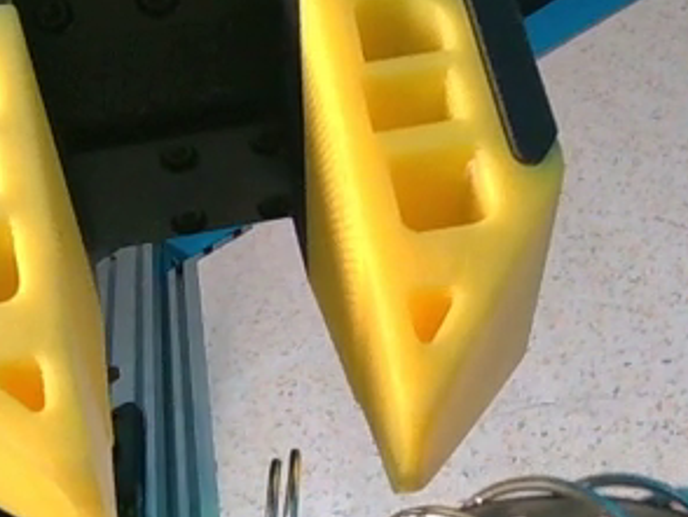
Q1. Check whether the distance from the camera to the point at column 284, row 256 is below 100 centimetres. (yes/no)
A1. yes

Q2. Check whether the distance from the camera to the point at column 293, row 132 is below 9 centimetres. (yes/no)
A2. no

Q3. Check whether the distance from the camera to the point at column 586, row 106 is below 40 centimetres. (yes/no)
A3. no

